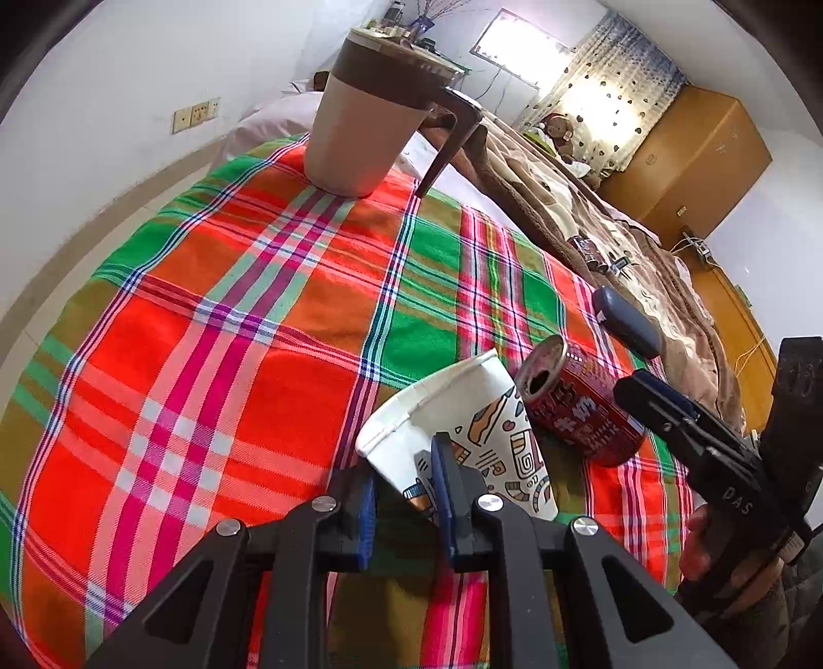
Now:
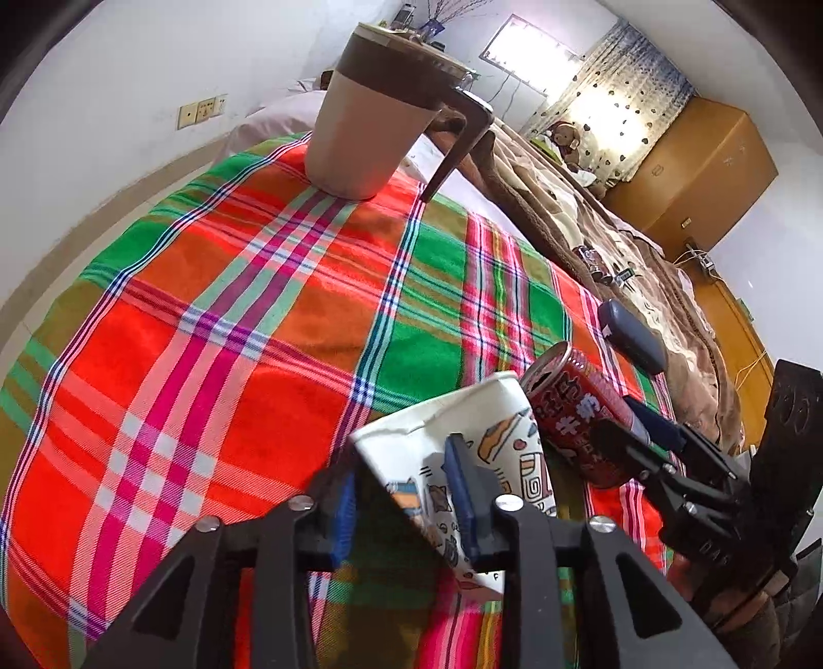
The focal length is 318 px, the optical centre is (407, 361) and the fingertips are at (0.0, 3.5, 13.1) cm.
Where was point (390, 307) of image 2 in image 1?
[390, 297]
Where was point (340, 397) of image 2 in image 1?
[348, 376]
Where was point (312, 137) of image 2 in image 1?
[309, 139]
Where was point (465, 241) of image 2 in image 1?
[460, 233]
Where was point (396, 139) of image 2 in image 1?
[390, 139]
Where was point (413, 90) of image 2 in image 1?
[404, 92]
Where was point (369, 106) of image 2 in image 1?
[363, 109]
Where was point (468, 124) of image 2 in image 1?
[458, 121]
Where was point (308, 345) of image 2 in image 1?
[316, 331]
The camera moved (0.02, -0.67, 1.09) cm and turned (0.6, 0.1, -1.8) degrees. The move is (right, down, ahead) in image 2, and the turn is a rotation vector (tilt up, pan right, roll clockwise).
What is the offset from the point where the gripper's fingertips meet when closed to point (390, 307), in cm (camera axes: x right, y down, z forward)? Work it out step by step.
Match in image 1: (390, 297)
Lens distortion: small
Without the rotation = (390, 297) rotated by (-0.6, -0.1, 1.8) degrees = (391, 300)
Parallax in y = 300 - 307 = -7 px, too small to triangulate
Depth ≈ 16.9 cm
Right of the camera = (x - centre x) × depth / focal length = (390 - 407) × 16.9 / 318 = -0.9 cm
Down from the camera = (y - centre y) × depth / focal length = (307 - 361) × 16.9 / 318 = -2.9 cm
Offset = (right, down, depth) - fingertips = (-0.9, -2.9, 16.9) - (0.0, 3.5, 13.1) = (-0.9, -6.4, 3.8) cm
Would closing now pinch that exact spot? no
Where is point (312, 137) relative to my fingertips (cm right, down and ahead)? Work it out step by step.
Match in image 1: (309, 139)
Lens distortion: too large to triangulate
Depth ≈ 18.5 cm
Right of the camera ≈ -7.1 cm
Down from the camera ≈ -16.7 cm
Offset = (right, down, depth) - fingertips = (-7.1, -16.7, 18.5) - (0.0, 3.5, 13.1) = (-7.1, -20.2, 5.4) cm
Would closing now pinch that exact spot? no
